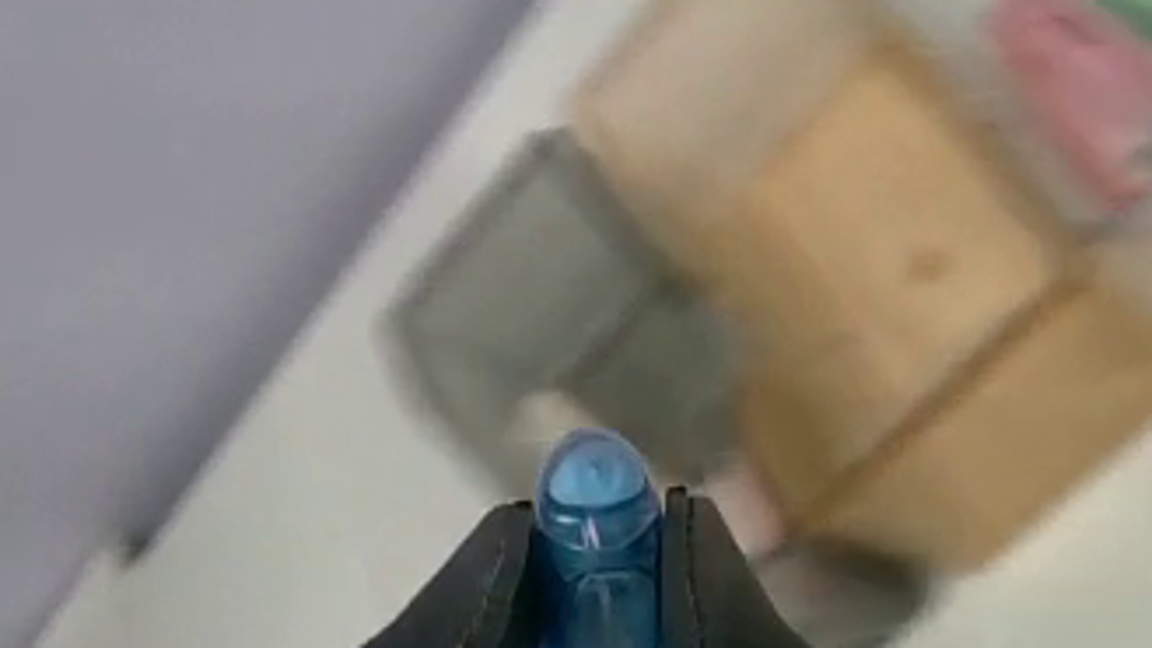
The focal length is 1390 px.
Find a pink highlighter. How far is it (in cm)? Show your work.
Pixel: (1118, 106)
Edges: (1045, 125), (1134, 36)
Apparent size = sqrt((1134 - 1045)**2 + (125 - 36)**2) = 126 px
Actual size ~ 2.8 cm
Depth = focal length * actual size / apparent size = 1390 * 2.8 / 126 = 30.9 cm
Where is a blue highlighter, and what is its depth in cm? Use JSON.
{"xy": [597, 502], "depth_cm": 13.0}
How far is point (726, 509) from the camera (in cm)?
34.4
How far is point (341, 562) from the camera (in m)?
0.503
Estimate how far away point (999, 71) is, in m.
0.353
